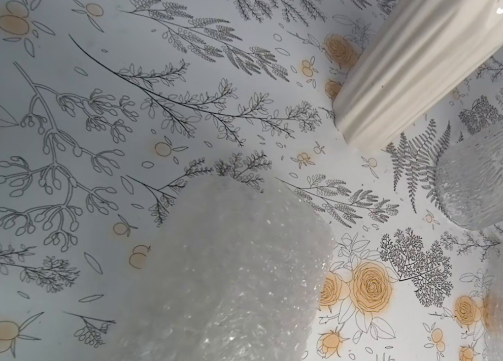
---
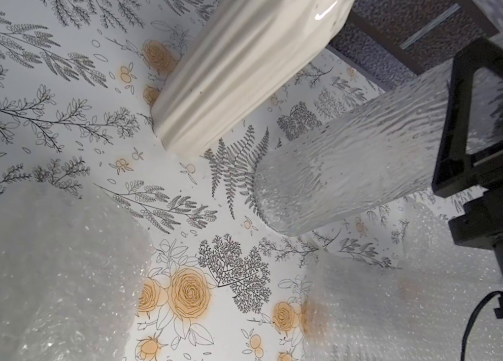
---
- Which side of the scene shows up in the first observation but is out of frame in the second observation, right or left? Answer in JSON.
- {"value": "left"}
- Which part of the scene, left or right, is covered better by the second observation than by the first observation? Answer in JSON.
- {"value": "right"}
